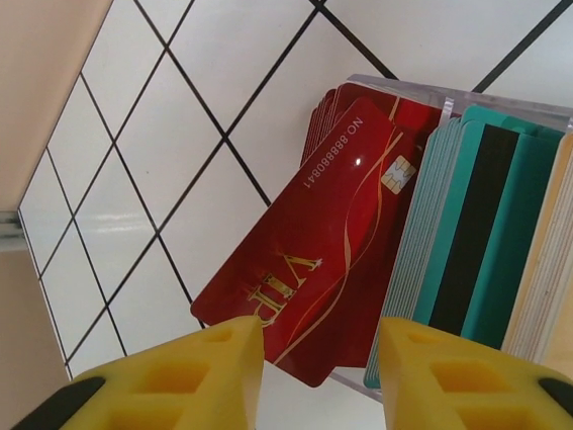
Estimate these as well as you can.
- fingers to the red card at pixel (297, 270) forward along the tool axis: 0.03 m
